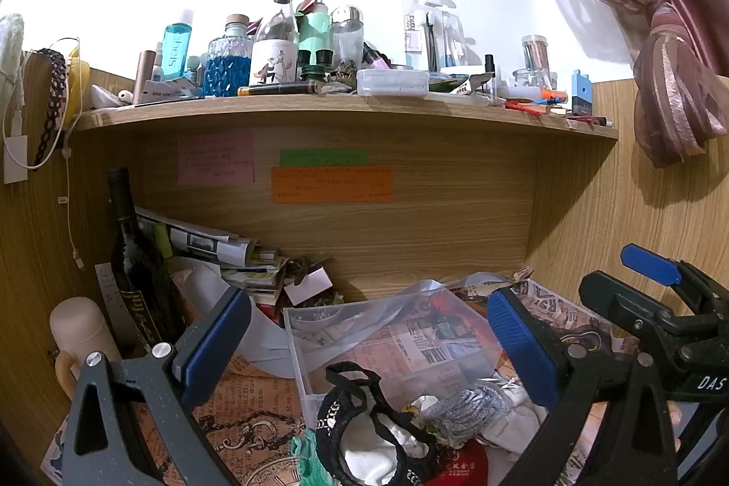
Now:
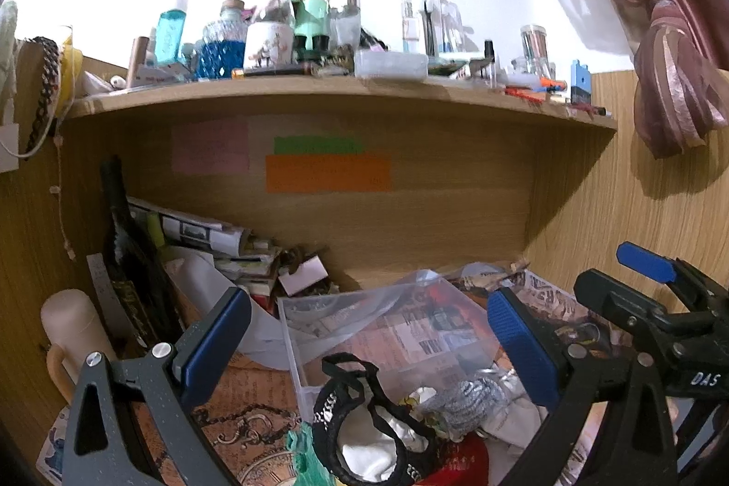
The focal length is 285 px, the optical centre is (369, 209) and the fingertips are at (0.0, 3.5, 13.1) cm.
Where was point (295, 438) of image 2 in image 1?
[299, 443]
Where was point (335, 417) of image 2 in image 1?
[338, 423]
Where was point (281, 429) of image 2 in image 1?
[285, 435]
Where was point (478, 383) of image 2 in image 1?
[479, 391]
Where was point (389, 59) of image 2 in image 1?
[391, 76]
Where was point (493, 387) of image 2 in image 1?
[493, 396]
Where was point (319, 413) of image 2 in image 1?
[323, 419]
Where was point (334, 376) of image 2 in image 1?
[338, 384]
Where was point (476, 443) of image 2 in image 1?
[476, 450]
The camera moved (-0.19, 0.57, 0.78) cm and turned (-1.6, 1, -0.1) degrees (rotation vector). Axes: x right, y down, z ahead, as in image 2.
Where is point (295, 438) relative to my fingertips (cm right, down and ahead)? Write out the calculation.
Same point in image 1: (299, 443)
Lens distortion: too large to triangulate
Depth ≈ 18.8 cm
Right of the camera ≈ -6.6 cm
Down from the camera ≈ 20.6 cm
Offset = (right, down, depth) - fingertips = (-6.6, 20.6, 18.8) - (0.0, 3.5, 13.1) = (-6.6, 17.1, 5.7) cm
Between the fingers? no
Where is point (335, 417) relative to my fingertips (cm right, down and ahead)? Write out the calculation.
Same point in image 1: (338, 423)
Lens distortion: too large to triangulate
Depth ≈ 16.0 cm
Right of the camera ≈ -2.4 cm
Down from the camera ≈ 14.6 cm
Offset = (right, down, depth) - fingertips = (-2.4, 14.6, 16.0) - (0.0, 3.5, 13.1) = (-2.4, 11.1, 2.9) cm
Between the fingers? no
